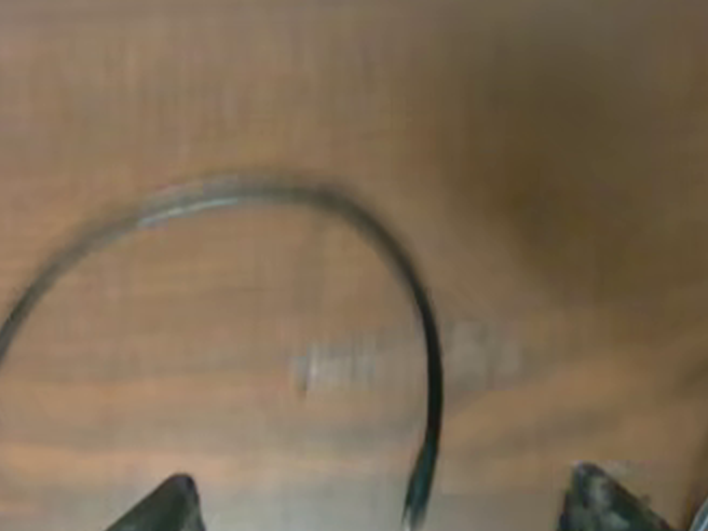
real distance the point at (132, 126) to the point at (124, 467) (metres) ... 0.13
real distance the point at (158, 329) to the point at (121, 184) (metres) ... 0.06
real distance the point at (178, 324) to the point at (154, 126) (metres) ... 0.08
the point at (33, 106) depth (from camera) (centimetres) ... 29
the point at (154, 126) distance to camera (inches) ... 11
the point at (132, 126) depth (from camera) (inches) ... 11
